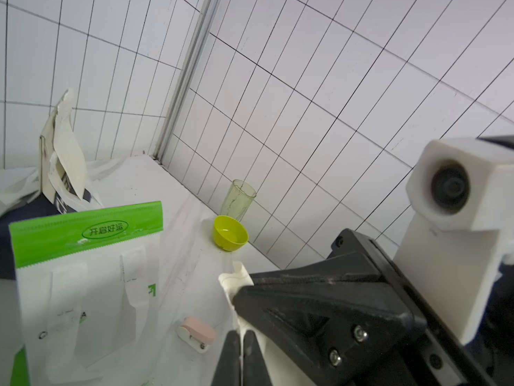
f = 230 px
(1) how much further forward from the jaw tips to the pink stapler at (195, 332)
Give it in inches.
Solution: 8.8 in.
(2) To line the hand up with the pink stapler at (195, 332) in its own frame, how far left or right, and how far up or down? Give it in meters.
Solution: 0.074 m left and 0.294 m down.
